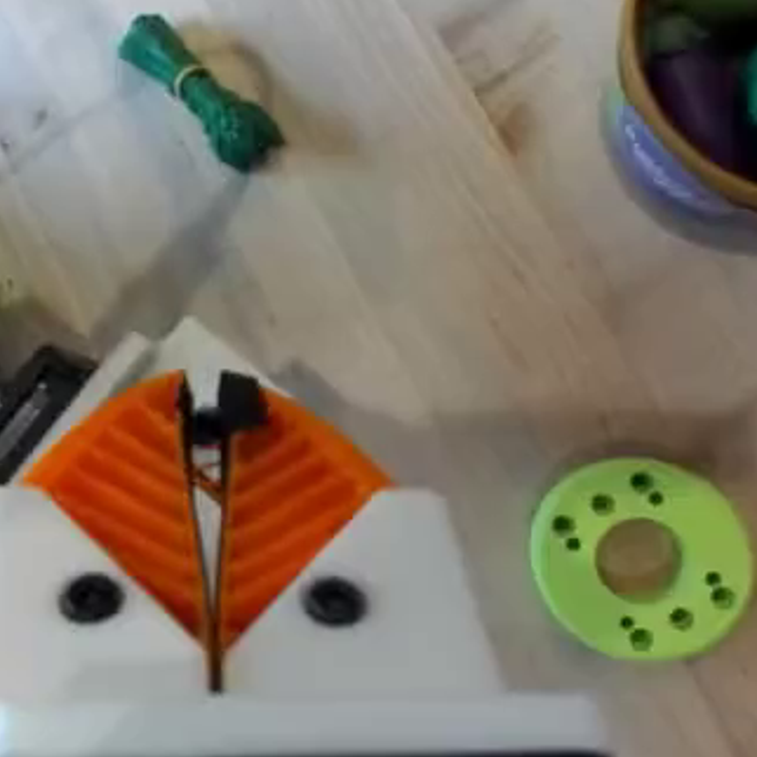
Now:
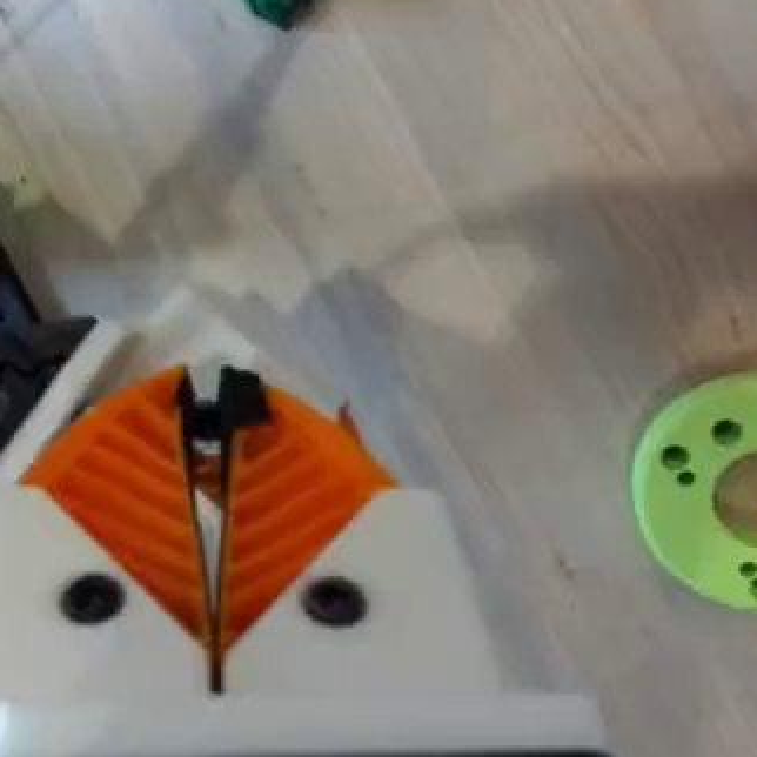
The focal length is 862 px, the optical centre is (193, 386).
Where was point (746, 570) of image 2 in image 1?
[625, 623]
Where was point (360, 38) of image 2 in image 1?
[304, 183]
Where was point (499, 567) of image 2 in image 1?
hidden
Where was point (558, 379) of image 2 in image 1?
[466, 463]
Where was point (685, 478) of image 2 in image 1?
[572, 543]
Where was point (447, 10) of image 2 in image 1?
[374, 167]
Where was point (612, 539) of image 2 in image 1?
[514, 603]
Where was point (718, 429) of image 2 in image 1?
[595, 501]
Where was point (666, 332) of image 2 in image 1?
[550, 425]
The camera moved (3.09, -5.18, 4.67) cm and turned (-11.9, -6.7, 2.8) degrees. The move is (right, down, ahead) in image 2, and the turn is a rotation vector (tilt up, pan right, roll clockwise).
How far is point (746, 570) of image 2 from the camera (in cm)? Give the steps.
Same point in image 1: (625, 623)
Lens distortion: small
Corrected for the turn = (625, 623) rotated by (11.9, 6.7, -2.8) degrees = (750, 423)
Disparity in y = 423 - 570 = -147 px
Pixels from centre = 423 - 386 = 37 px
Depth = (focal length × move down - pixels from centre × move ahead) / disparity = (862 × (-5.18) - 37 × 4.67) / (-147) = (-4465.16 - 172.79) / (-147) = -4637.95 / (-147) = 31.6 cm
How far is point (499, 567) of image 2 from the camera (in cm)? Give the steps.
Same point in image 1: hidden, so can't triangulate
Depth ≈ 36.7 cm
